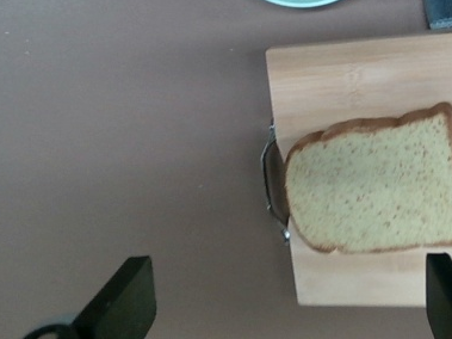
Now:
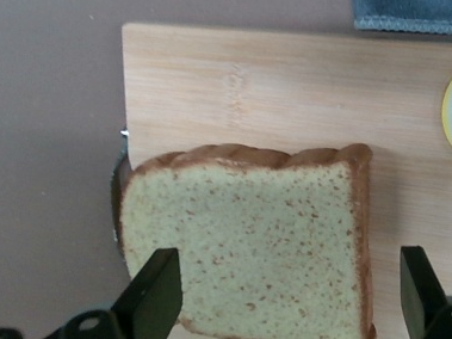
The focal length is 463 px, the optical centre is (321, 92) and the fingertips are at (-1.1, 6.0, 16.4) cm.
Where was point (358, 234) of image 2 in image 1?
out of view
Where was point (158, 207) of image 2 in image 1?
[313, 170]
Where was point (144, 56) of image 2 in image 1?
[285, 70]
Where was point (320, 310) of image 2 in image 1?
[435, 215]
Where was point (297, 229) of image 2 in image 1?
[414, 164]
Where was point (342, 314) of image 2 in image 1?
[451, 214]
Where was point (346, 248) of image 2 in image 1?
[449, 169]
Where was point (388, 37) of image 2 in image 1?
out of view
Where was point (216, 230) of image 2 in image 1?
[358, 177]
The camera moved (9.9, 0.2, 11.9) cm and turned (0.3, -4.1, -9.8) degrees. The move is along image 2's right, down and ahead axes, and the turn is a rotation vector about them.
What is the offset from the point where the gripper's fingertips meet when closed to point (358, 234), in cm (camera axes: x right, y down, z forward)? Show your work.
Match in image 1: out of view, so can't triangulate
Depth ≈ 22.9 cm
Right of the camera = (x − centre x) × depth ÷ focal length = (358 − 321) × 22.9 ÷ 463 = 1.8 cm
Down from the camera = (y − centre y) × depth ÷ focal length = (234 − 92) × 22.9 ÷ 463 = 7.0 cm
Offset = (right, down, depth) − fingertips = (1.8, 7.0, 22.9) − (-1.1, 6.0, 16.4) = (2.9, 1.0, 6.5) cm
Between the fingers? no
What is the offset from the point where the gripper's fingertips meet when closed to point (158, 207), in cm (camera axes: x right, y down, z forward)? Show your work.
Match in image 1: (313, 170)
Lens distortion: small
Corrected for the turn = (313, 170) rotated by (-0.3, 4.1, 9.8) degrees = (333, 173)
Disparity in x = 333 − 158 = 175 px
Pixels from centre = 333 − 321 = 12 px
Depth = (focal length × move right − pixels from centre × move ahead) ÷ disparity = (463 × 9.9 − 12 × 11.9) ÷ 175 = (4583.7 − 142.8) ÷ 175 = 4440.9 ÷ 175 = 25.4 cm
Right of the camera = (x − centre x) × depth ÷ focal length = (158 − 321) × 25.4 ÷ 463 = -8.9 cm
Down from the camera = (y − centre y) × depth ÷ focal length = (207 − 92) × 25.4 ÷ 463 = 6.3 cm
Offset = (right, down, depth) − fingertips = (-8.9, 6.3, 25.4) − (-1.1, 6.0, 16.4) = (-7.8, 0.3, 9.0) cm
Between the fingers? no
